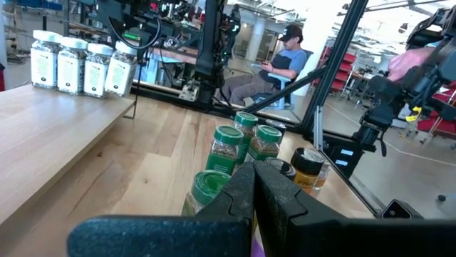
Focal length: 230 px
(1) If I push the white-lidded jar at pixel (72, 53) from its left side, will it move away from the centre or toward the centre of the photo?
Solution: Toward the centre
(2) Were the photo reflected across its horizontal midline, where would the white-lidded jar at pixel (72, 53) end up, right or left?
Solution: Left
